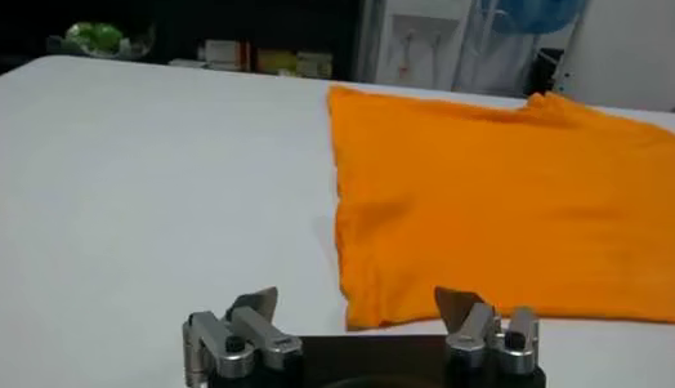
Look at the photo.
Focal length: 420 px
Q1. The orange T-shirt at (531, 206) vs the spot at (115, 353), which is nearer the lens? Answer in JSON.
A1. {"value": "spot at (115, 353)"}

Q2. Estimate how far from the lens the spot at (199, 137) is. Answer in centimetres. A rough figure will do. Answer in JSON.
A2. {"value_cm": 49}

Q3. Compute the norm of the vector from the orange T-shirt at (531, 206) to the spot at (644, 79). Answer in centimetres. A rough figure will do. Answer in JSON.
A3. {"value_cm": 213}

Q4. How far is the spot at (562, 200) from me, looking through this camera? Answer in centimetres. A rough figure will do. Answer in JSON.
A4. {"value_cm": 44}

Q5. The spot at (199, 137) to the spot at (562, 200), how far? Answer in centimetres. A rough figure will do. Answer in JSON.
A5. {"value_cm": 41}

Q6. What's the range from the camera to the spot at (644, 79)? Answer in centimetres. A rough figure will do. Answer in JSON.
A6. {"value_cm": 202}

